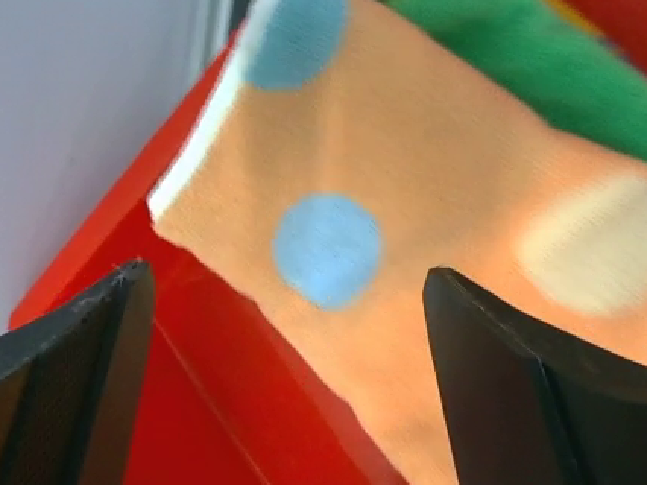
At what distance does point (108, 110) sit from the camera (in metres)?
0.31

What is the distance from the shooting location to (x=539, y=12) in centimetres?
18.4

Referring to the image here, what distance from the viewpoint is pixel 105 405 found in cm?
11.2

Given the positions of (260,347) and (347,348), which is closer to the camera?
(347,348)

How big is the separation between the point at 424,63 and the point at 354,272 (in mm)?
75

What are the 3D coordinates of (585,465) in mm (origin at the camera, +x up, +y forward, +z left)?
(-26, 72, -31)

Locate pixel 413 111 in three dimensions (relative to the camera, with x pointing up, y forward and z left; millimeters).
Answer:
(40, 181, -27)

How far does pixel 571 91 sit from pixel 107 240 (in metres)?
0.18

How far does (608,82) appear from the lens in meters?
0.18

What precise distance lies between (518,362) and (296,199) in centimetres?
12.5

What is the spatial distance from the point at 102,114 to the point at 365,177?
0.586 ft

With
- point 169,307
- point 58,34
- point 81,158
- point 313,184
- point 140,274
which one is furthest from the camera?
point 169,307

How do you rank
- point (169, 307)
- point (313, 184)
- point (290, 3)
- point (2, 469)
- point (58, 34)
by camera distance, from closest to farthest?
point (2, 469)
point (290, 3)
point (313, 184)
point (58, 34)
point (169, 307)

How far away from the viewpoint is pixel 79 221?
318 millimetres

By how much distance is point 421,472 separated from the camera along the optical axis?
22.2 centimetres

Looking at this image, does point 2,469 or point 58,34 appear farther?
point 58,34

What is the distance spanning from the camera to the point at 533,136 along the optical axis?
0.17 m

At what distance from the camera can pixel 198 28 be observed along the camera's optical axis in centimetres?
31.6

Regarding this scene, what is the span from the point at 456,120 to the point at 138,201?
125mm

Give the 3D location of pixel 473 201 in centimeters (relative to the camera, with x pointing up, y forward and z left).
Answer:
(1.3, 18.8, -4.7)

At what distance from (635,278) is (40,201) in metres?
0.26

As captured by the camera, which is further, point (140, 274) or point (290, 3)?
point (290, 3)

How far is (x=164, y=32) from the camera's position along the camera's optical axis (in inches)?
12.71
